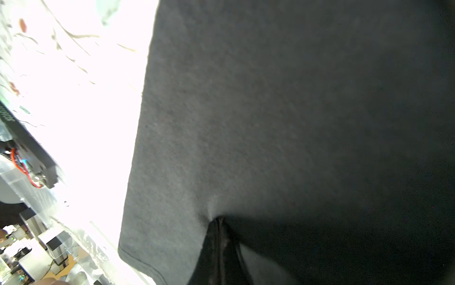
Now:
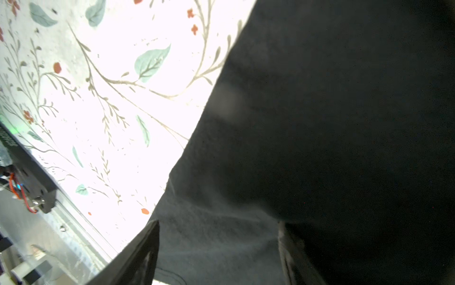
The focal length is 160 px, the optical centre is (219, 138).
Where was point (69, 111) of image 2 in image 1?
[45, 79]
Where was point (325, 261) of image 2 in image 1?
moved
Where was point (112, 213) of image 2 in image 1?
[103, 191]
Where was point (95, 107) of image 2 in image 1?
[67, 72]
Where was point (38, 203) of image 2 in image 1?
[40, 178]
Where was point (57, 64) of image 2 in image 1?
[21, 20]
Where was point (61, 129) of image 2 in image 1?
[43, 101]
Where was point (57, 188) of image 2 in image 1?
[55, 164]
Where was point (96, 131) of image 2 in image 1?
[73, 101]
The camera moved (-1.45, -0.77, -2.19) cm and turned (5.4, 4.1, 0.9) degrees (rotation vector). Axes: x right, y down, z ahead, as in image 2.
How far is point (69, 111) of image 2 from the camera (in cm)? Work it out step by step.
In image 1: (45, 79)
Lens distortion: small
With the camera's turn undone = (45, 79) rotated by (-5.4, -4.1, -0.9) degrees = (23, 94)
Parallax in x = 23 - 69 = -46 px
Pixels from centre = 23 - 219 = -196 px
Depth = (focal length * move right - pixels from centre * move ahead) / parallax = (160 * (-1.45) - (-196) * (-2.19)) / (-46) = (-232 - 429.24) / (-46) = -661.24 / (-46) = 14.4 cm
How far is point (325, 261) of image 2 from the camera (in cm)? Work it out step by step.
In image 1: it moved, so can't triangulate
Depth: about 8.3 cm
